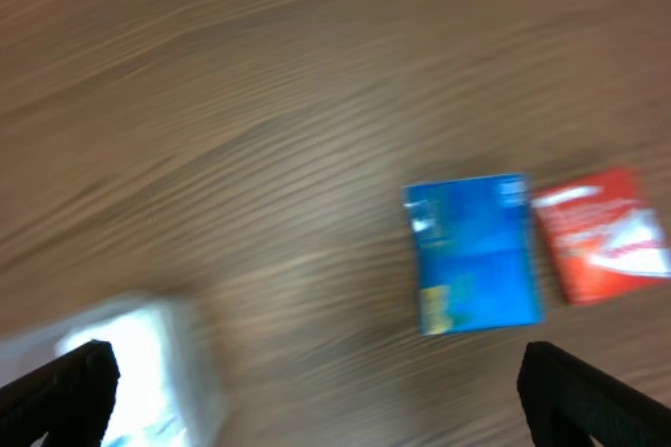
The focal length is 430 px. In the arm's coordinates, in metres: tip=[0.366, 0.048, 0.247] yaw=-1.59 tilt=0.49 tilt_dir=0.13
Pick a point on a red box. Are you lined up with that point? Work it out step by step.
Red box: at (612, 255)
Where the gripper would land: (337, 269)
Offset right in the image ≈ 0.198 m
Offset up in the image ≈ 0.016 m
Image right, in the arm's axes = (cos(yaw), sin(yaw)) = (cos(-1.59), sin(-1.59)) = (-0.019, -1.000)
Image up, in the arm's axes = (-sin(yaw), cos(yaw)) = (1.000, -0.019)
Move = offset right × image right + offset up × image up = 0.198 × (-0.019, -1.000) + 0.016 × (1.000, -0.019) = (0.012, -0.198) m
New position = tip + move = (0.366, 0.048) + (0.012, -0.198) = (0.378, -0.150) m
Distance to move = √(0.012² + (-0.198)²) = 0.198 m
Lined up (within 0.02 m)? 0.198 ≥ 0.02, so no
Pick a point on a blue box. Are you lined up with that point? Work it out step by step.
Blue box: at (468, 212)
Where the gripper would land: (337, 269)
Offset right in the image ≈ 0.097 m
Offset up in the image ≈ 0.046 m
Image right, in the arm's axes = (cos(yaw), sin(yaw)) = (cos(-1.59), sin(-1.59)) = (-0.019, -1.000)
Image up, in the arm's axes = (-sin(yaw), cos(yaw)) = (1.000, -0.019)
Move = offset right × image right + offset up × image up = 0.097 × (-0.019, -1.000) + 0.046 × (1.000, -0.019) = (0.044, -0.098) m
New position = tip + move = (0.366, 0.048) + (0.044, -0.098) = (0.410, -0.050) m
Distance to move = √(0.044² + (-0.098)²) = 0.107 m
Lined up (within 0.02 m)? 0.107 ≥ 0.02, so no
